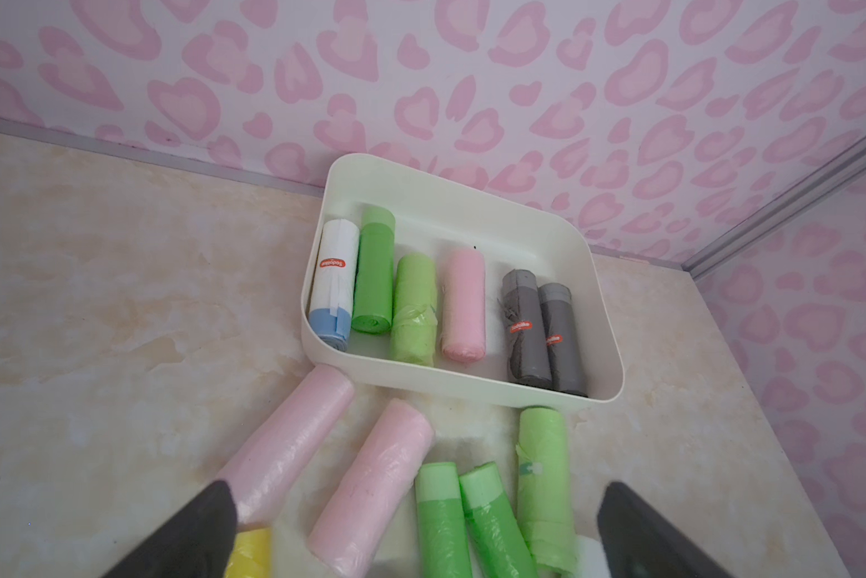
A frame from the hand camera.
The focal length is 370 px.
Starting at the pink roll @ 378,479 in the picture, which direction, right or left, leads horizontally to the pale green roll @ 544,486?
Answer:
Right.
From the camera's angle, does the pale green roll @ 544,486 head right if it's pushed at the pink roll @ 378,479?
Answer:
No.
